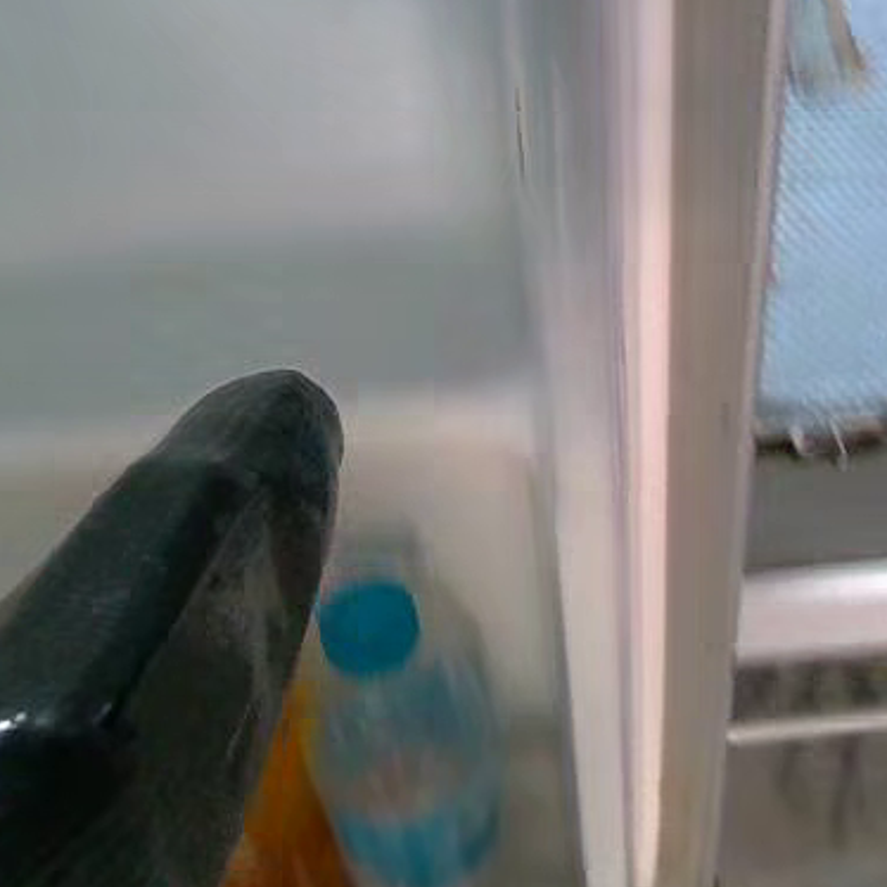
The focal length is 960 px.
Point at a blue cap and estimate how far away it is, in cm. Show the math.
Position in the image: (366, 620)
Edges: (365, 581), (373, 678)
Size in pixels = √((373 − 365)² + (678 − 581)²) = 97 px
Real size ≈ 3.0 cm
Distance = focal length × real size ÷ size in pixels = 960 × 3.0 ÷ 97 = 29.7 cm
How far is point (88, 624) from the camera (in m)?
0.059
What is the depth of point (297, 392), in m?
0.097
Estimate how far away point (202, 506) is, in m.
0.070
